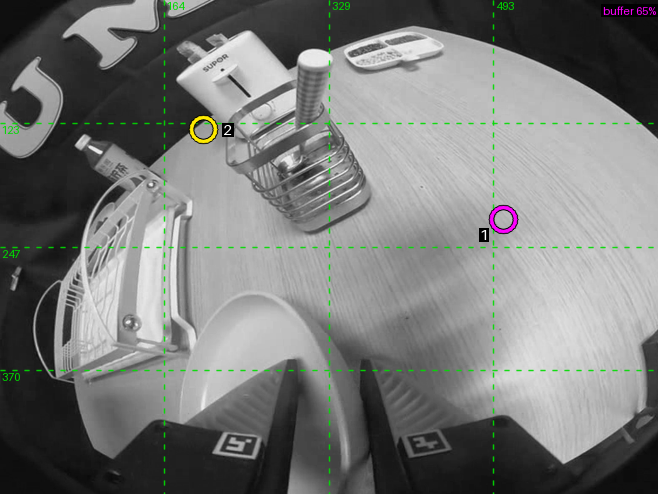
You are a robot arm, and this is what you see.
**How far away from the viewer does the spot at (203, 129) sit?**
505 millimeters

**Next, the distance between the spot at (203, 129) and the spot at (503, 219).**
582 millimeters

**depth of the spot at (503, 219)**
162 millimeters

